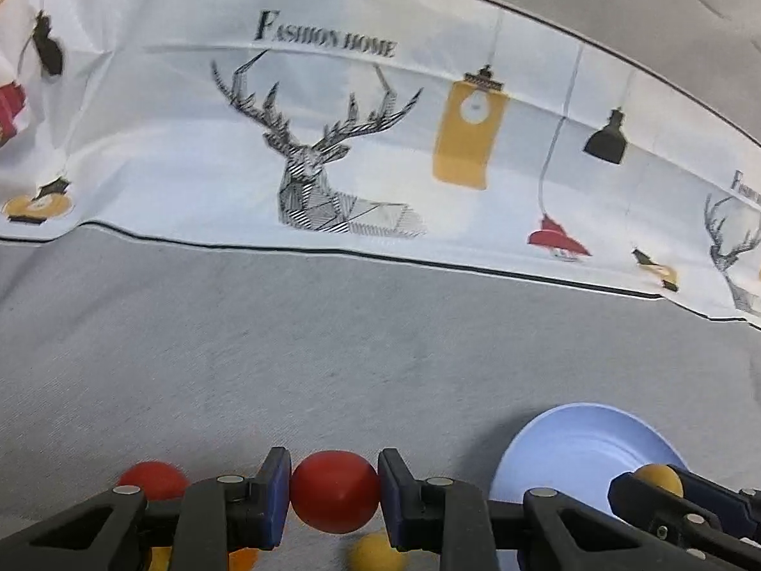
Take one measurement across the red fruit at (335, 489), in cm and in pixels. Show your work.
Actual span ≈ 2.6 cm
Endpoints: (335, 450), (335, 534)
Apparent span = 534 − 450 = 84 px
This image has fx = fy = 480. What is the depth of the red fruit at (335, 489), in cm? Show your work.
Depth = focal length × actual span / apparent span = 480 × 2.6 / 84 = 14.9 cm
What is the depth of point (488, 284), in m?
0.372
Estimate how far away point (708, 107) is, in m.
0.395
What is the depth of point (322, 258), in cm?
34.6
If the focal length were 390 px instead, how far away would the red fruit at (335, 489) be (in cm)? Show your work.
Depth = focal length × actual span / apparent span = 390 × 2.6 / 84 = 12.1 cm
